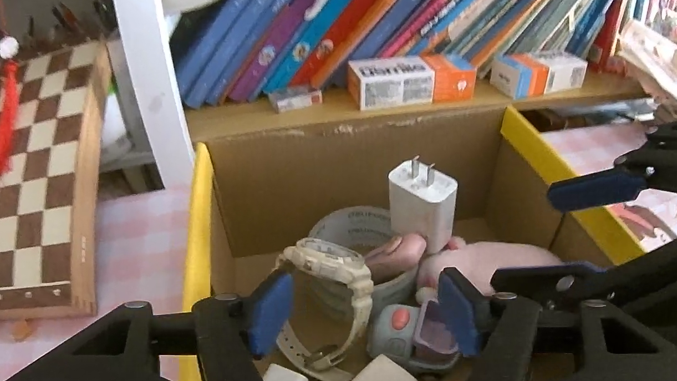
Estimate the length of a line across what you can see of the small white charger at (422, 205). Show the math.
True size ≈ 4.4 cm
Edges: (390, 205), (454, 205)
Size in the image = 454 - 390 = 64 px
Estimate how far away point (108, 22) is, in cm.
46.4
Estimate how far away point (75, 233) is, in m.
0.27
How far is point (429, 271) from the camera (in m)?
0.28
